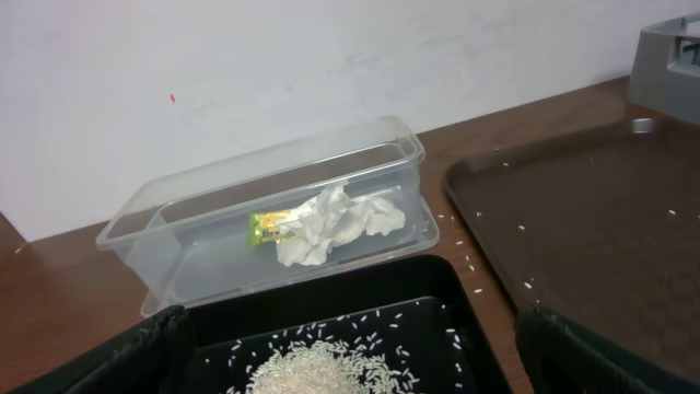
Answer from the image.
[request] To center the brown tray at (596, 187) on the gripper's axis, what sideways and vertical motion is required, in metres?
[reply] It's 0.262 metres to the right and 0.085 metres down in the gripper's frame.
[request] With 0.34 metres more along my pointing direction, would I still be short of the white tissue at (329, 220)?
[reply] No.
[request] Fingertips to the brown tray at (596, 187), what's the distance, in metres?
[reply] 0.389 metres, roughly.
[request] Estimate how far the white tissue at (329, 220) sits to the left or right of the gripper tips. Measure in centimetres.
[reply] From here, 2.2 centimetres to the left.
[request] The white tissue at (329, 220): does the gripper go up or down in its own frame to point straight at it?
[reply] Move the gripper down.
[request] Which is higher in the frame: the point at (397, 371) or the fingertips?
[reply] In the frame, the fingertips appear higher than the point at (397, 371).
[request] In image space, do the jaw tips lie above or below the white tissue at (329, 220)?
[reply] In the image, the jaw tips are below the white tissue at (329, 220).
